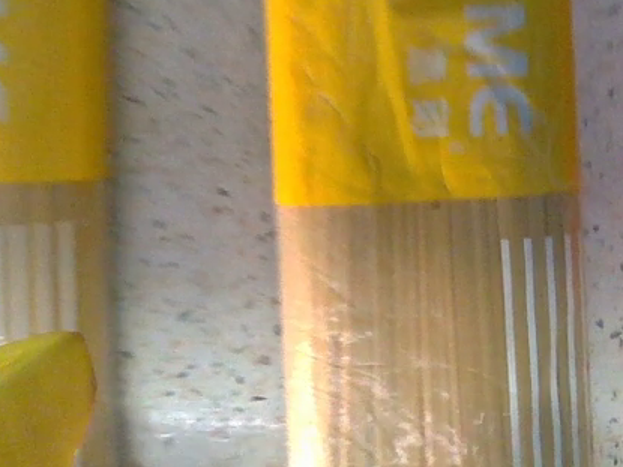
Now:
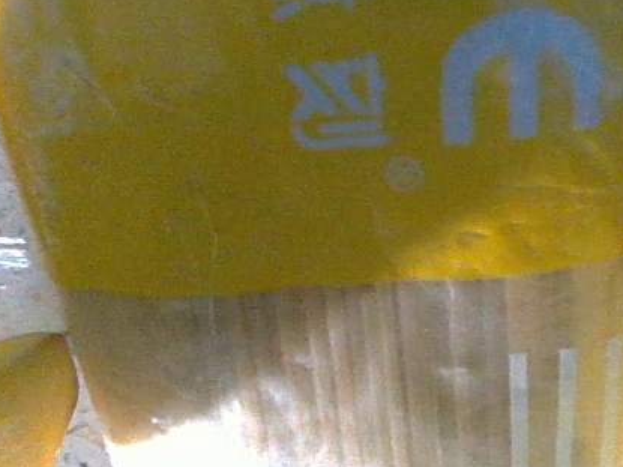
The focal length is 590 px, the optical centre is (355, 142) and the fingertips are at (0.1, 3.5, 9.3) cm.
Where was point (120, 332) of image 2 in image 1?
[319, 227]
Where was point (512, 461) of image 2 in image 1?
[504, 303]
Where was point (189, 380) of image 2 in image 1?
[349, 253]
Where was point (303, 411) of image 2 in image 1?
[402, 271]
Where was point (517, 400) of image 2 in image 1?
[505, 266]
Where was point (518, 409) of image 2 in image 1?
[506, 271]
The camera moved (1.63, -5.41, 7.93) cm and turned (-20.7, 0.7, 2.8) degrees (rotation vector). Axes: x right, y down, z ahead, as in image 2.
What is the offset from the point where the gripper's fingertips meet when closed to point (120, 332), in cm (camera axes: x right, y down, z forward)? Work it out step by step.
Match in image 1: (319, 227)
Lens distortion: small
Corrected for the turn = (319, 227) rotated by (20.7, -0.7, -2.8) degrees = (310, 13)
Parallax in y = 13 - 332 = -319 px
Pixels from centre = 13 - 142 = -129 px
Depth = (focal length * move down - pixels from centre * move ahead) / parallax = (590 * (-5.41) - (-129) * 7.93) / (-319) = (-3191.9 - (-1022.97)) / (-319) = -2168.93 / (-319) = 6.8 cm
Right of the camera = (x - centre x) * depth / focal length = (120 - 355) * 6.8 / 590 = -2.7 cm
Down from the camera = (y - centre y) * depth / focal length = (332 - 142) * 6.8 / 590 = 2.2 cm
From the fingertips = (right, down, depth) - fingertips = (-2.7, 2.2, 6.8) - (0.1, 3.5, 9.3) = (-2.8, -1.3, -2.5) cm
Between the fingers? no
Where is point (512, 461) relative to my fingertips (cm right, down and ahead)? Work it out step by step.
Match in image 1: (504, 303)
Lens distortion: small
Corrected for the turn = (504, 303) rotated by (20.7, -0.7, -2.8) degrees = (494, 79)
Parallax in y = 79 - 461 = -382 px
Pixels from centre = 79 - 142 = -63 px
Depth = (focal length * move down - pixels from centre * move ahead) / parallax = (590 * (-5.41) - (-63) * 7.93) / (-382) = (-3191.9 - (-499.59)) / (-382) = -2692.31 / (-382) = 7.0 cm
Right of the camera = (x - centre x) * depth / focal length = (512 - 355) * 7.0 / 590 = 1.9 cm
Down from the camera = (y - centre y) * depth / focal length = (461 - 142) * 7.0 / 590 = 3.8 cm
From the fingertips = (right, down, depth) - fingertips = (1.9, 3.8, 7.0) - (0.1, 3.5, 9.3) = (1.8, 0.3, -2.3) cm
Between the fingers? yes
